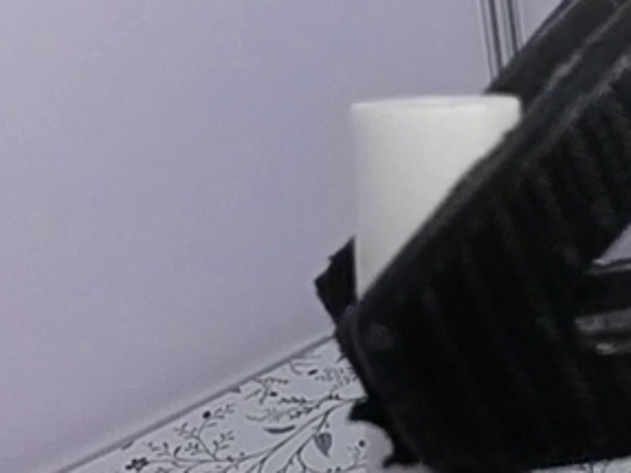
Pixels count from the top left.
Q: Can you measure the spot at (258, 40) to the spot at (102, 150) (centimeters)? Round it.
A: 17 cm
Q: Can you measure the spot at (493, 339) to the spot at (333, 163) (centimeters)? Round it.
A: 68 cm
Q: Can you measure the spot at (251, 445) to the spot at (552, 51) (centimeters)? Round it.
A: 55 cm
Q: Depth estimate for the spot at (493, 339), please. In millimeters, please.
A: 53 mm
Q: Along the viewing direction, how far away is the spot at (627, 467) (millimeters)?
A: 460 mm
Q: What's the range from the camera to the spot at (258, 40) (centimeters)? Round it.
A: 66 cm
